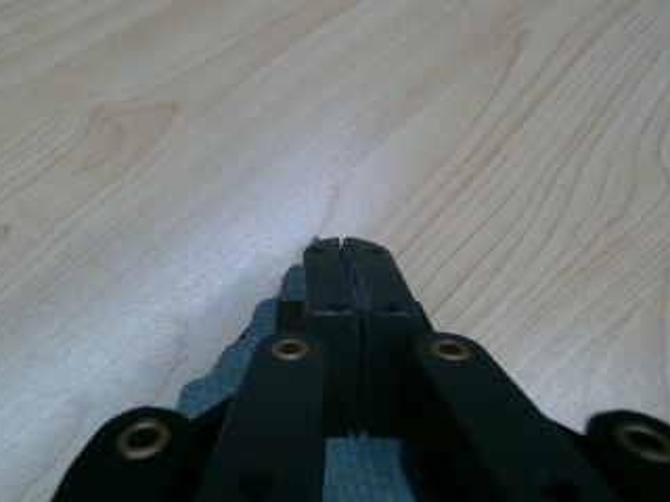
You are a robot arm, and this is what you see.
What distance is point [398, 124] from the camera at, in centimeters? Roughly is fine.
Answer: Roughly 17 centimeters.
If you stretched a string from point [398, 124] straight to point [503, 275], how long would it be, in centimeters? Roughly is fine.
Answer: They're about 6 centimeters apart.
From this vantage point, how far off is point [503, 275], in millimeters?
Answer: 149 millimeters, roughly.
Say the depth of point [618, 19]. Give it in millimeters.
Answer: I'd say 210 millimeters.
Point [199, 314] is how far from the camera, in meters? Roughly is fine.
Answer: Looks like 0.13 meters.
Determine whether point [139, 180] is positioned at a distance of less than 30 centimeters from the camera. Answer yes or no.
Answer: yes
